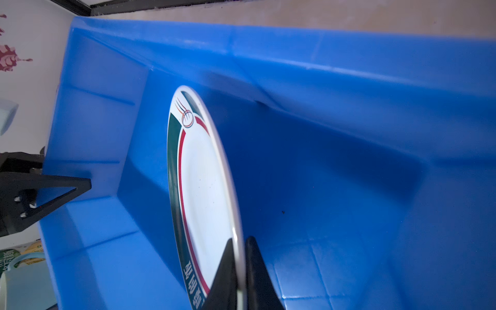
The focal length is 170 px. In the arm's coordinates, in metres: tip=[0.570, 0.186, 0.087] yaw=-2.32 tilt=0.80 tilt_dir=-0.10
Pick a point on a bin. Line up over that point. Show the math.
Bin: at (367, 208)
Where the gripper would land: (280, 218)
Gap right in the picture ≈ 0.063 m
Gap up in the picture ≈ 0.014 m
Picture right, in the arm's axes = (cos(yaw), sin(yaw)) = (cos(-2.32), sin(-2.32)) = (-0.681, -0.732)
Picture up, in the arm's axes = (-sin(yaw), cos(yaw)) = (0.732, -0.681)
Move = gap right × picture right + gap up × picture up = 0.063 × (-0.681, -0.732) + 0.014 × (0.732, -0.681) = (-0.033, -0.056) m
Target = tip + move = (0.570, 0.186) + (-0.033, -0.056) = (0.537, 0.130) m
Length of the move = √((-0.033)² + (-0.056)²) = 0.065 m
Lined up before moving (within 0.02 m)? 0.065 ≥ 0.02, so no
